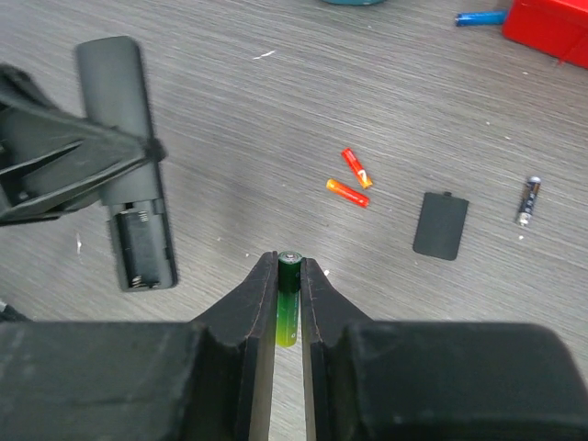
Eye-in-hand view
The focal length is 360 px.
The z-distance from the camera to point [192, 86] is 40 cm.
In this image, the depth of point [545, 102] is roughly 32 cm.
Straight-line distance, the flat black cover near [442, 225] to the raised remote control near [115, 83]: 27 cm.
